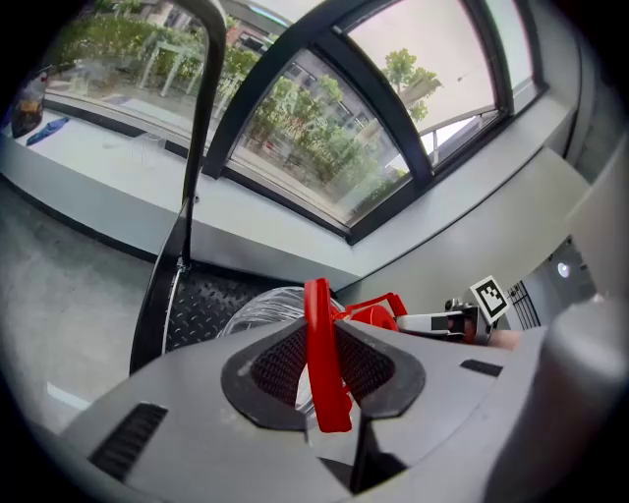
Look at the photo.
1. I'd like the distance from the camera to the spot at 393,266. (in inches) Format: JSON
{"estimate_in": 30.5}
2. Tell me if the red handle at 323,354 is nearer to the camera than 2 inches. Format: JSON
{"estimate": false}
3. Which of the spot at 426,246 and the spot at 402,195 is the camera farther from? Format: JSON
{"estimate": "spot at 402,195"}
4. how far away is the spot at 416,241 from the red handle at 323,354
(in inches) Format: JSON
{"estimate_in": 31.8}
5. The spot at 326,186 to the spot at 369,247, how far? (in inches) Format: JSON
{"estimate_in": 18.1}
6. Camera-to-spot at 188,307 range? (in inches) Format: JSON
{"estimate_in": 15.0}
7. How much distance separates the camera from the spot at 326,186? (in inches) Format: JSON
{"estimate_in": 32.3}
8. How far does the spot at 369,247 lie from the point of view of this shot? (in inches) Format: JSON
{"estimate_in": 36.4}
